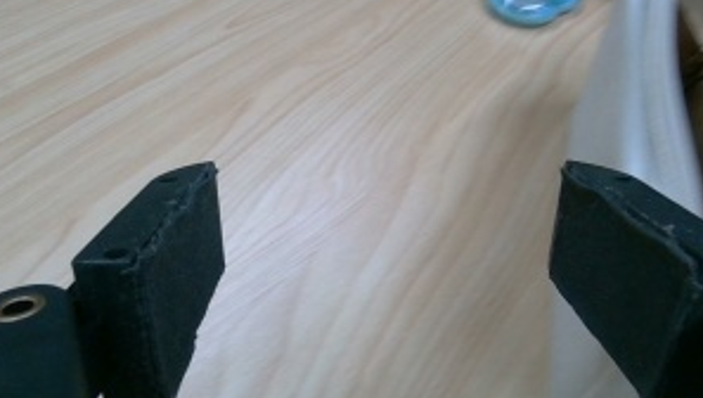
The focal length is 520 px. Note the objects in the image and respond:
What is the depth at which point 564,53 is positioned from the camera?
0.344 metres

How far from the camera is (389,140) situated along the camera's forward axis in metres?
0.281

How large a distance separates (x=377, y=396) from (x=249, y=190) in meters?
0.116

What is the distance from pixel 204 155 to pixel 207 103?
41 mm

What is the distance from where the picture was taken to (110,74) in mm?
302

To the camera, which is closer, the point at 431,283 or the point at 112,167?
the point at 431,283

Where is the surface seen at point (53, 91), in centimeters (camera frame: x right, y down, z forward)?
(-16.8, -6.1, 29.0)

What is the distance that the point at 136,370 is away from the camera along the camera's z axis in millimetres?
76

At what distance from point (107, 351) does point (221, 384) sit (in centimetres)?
12.8

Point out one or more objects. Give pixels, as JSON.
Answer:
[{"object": "case", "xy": [628, 140]}]

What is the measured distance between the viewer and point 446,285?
8.92 inches

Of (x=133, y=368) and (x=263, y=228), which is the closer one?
(x=133, y=368)

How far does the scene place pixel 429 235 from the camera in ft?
0.798

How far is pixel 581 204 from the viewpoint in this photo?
0.096m

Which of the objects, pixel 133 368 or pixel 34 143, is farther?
pixel 34 143

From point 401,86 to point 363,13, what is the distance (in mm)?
80

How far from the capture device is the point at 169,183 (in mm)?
98

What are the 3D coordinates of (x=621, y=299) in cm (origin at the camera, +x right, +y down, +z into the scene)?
(4.5, 1.7, 8.5)
